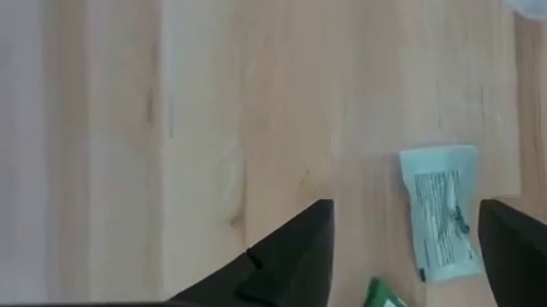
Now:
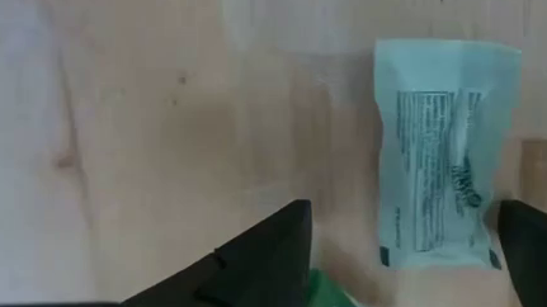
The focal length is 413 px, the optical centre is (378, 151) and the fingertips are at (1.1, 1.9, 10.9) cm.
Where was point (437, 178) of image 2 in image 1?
[443, 219]
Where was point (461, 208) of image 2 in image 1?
[459, 235]
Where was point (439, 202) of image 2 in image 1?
[446, 233]
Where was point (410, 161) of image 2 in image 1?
[426, 211]
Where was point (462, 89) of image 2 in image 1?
[449, 169]
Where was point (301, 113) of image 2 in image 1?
[369, 189]
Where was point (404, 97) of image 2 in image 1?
[418, 177]
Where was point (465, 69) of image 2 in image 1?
[449, 159]
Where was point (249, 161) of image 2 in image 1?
[339, 215]
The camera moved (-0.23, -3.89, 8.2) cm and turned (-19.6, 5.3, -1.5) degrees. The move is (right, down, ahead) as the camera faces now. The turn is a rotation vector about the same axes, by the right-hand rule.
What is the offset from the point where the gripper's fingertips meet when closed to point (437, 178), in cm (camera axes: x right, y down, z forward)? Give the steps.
Same point in image 1: (443, 219)
Lens distortion: small
Corrected for the turn = (443, 219) rotated by (19.6, -5.3, 1.5) degrees = (404, 77)
Shift in y = 77 - 178 = -101 px
Pixels from centre = 77 - 151 = -74 px
Depth = (focal length * move down - pixels from centre * move ahead) / shift = (413 * (-3.89) - (-74) * 8.2) / (-101) = (-1606.57 - (-606.8)) / (-101) = -999.77 / (-101) = 9.9 cm
Right of the camera = (x - centre x) * depth / focal length = (437 - 378) * 9.9 / 413 = 1.4 cm
Down from the camera = (y - centre y) * depth / focal length = (178 - 151) * 9.9 / 413 = 0.6 cm
From the fingertips = (right, down, depth) - fingertips = (1.4, 0.6, 9.9) - (1.1, 1.9, 10.9) = (0.3, -1.3, -1.0) cm
Would the fingertips close on that exact spot? maybe
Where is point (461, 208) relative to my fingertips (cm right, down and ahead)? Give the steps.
Same point in image 1: (459, 235)
Lens distortion: small
Corrected for the turn = (459, 235) rotated by (19.6, -5.3, 1.5) degrees = (419, 93)
Shift in y = 93 - 208 = -115 px
Pixels from centre = 93 - 151 = -58 px
Depth = (focal length * move down - pixels from centre * move ahead) / shift = (413 * (-3.89) - (-58) * 8.2) / (-115) = (-1606.57 - (-475.6)) / (-115) = -1130.97 / (-115) = 9.8 cm
Right of the camera = (x - centre x) * depth / focal length = (461 - 378) * 9.8 / 413 = 2.0 cm
Down from the camera = (y - centre y) * depth / focal length = (208 - 151) * 9.8 / 413 = 1.4 cm
From the fingertips = (right, down, depth) - fingertips = (2.0, 1.4, 9.8) - (1.1, 1.9, 10.9) = (0.9, -0.5, -1.1) cm
Would the fingertips close on that exact spot? yes
